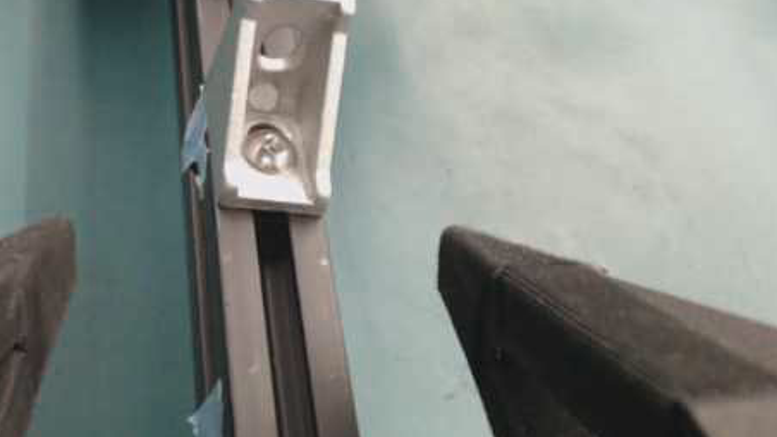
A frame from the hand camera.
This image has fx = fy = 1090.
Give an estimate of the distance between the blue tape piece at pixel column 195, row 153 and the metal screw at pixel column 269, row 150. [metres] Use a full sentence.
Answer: As the crow flies, the blue tape piece at pixel column 195, row 153 to the metal screw at pixel column 269, row 150 is 0.018 m.
